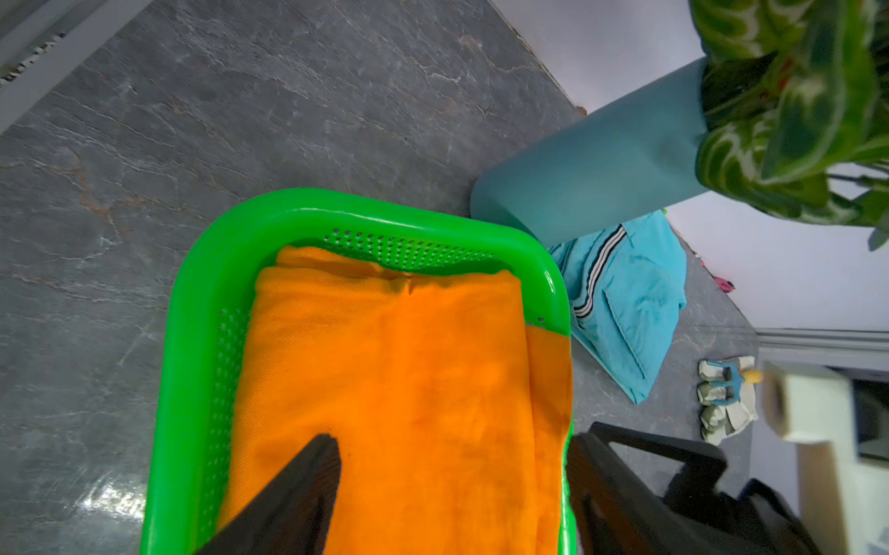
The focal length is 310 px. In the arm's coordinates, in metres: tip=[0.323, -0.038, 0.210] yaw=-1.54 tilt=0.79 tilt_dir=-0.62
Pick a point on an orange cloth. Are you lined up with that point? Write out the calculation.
Orange cloth: pixel (409, 365)
Spot straight below the gripper: (349, 383)
Offset right in the image ≈ 0.040 m
Offset up in the image ≈ 0.007 m
Image right, in the arm's axes = (cos(yaw), sin(yaw)) = (cos(-1.54), sin(-1.54)) = (0.031, -1.000)
Image up, in the arm's axes = (-sin(yaw), cos(yaw)) = (1.000, 0.031)
Move = offset right × image right + offset up × image up = 0.040 × (0.031, -1.000) + 0.007 × (1.000, 0.031) = (0.008, -0.040) m
Goal = tip + move = (0.323, -0.038) + (0.008, -0.040) = (0.331, -0.078) m
Distance to move = √(0.008² + (-0.040)²) = 0.041 m
Lined up (within 0.02 m)? 0.041 ≥ 0.02, so no
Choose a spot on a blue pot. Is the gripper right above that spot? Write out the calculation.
Blue pot: pixel (612, 168)
Spot straight below the gripper: (349, 383)
Offset right in the image ≈ 0.145 m
Offset up in the image ≈ 0.129 m
Image right, in the arm's axes = (cos(yaw), sin(yaw)) = (cos(-1.54), sin(-1.54)) = (0.031, -1.000)
Image up, in the arm's axes = (-sin(yaw), cos(yaw)) = (1.000, 0.031)
Move = offset right × image right + offset up × image up = 0.145 × (0.031, -1.000) + 0.129 × (1.000, 0.031) = (0.133, -0.141) m
Goal = tip + move = (0.323, -0.038) + (0.133, -0.141) = (0.456, -0.179) m
Distance to move = √(0.133² + (-0.141)²) = 0.194 m
Lined up (within 0.02 m)? 0.194 ≥ 0.02, so no
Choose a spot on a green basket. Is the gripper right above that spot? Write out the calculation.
Green basket: pixel (418, 241)
Spot straight below the gripper: (349, 383)
Offset right in the image ≈ 0.042 m
Offset up in the image ≈ 0.087 m
Image right, in the arm's axes = (cos(yaw), sin(yaw)) = (cos(-1.54), sin(-1.54)) = (0.031, -1.000)
Image up, in the arm's axes = (-sin(yaw), cos(yaw)) = (1.000, 0.031)
Move = offset right × image right + offset up × image up = 0.042 × (0.031, -1.000) + 0.087 × (1.000, 0.031) = (0.088, -0.039) m
Goal = tip + move = (0.323, -0.038) + (0.088, -0.039) = (0.411, -0.077) m
Distance to move = √(0.088² + (-0.039)²) = 0.096 m
Lined up (within 0.02 m)? 0.096 ≥ 0.02, so no
